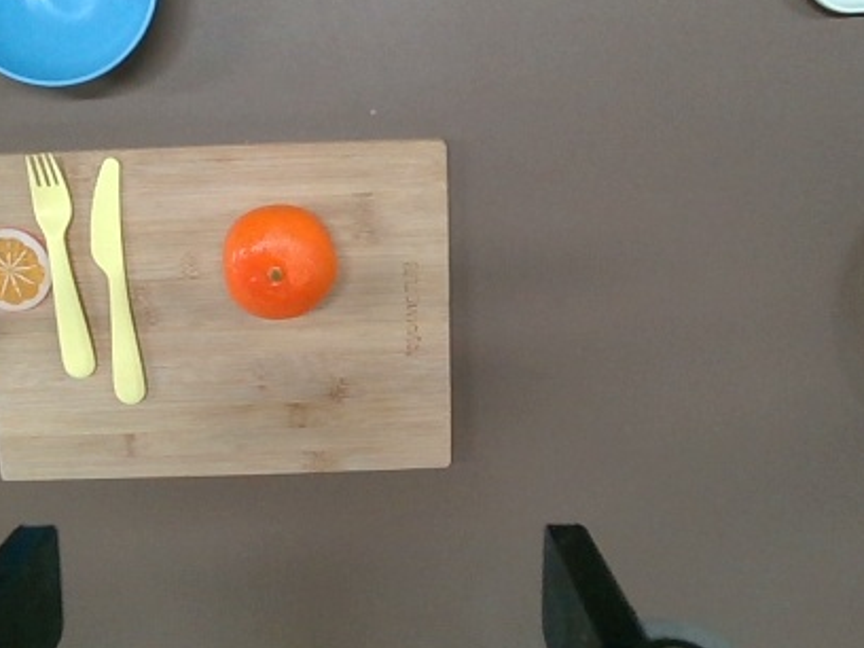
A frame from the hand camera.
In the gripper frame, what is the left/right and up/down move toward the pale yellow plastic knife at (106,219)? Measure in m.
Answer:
Aligning the claw with the pale yellow plastic knife at (106,219) in gripper coordinates takes 0.161 meters to the left and 0.037 meters up.
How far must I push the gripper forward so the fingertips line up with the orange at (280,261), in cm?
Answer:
The forward offset of the orange at (280,261) from the gripper's fingertips along the approach axis is 35.1 centimeters.
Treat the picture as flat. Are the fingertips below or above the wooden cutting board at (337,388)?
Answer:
In the picture, the fingertips are below the wooden cutting board at (337,388).
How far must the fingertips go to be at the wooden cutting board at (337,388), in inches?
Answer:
The straight-line distance between the gripper tips and the wooden cutting board at (337,388) is 16.8 inches.
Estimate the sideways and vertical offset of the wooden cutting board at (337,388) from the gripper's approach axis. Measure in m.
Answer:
The sideways and vertical offset from the gripper's axis to the wooden cutting board at (337,388) is 0.004 meters to the left and 0.085 meters down.
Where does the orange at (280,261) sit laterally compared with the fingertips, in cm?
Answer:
To line the gripper up with the orange at (280,261), it needs to move 3.7 centimeters to the left.
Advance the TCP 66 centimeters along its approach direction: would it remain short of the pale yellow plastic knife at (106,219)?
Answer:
No.
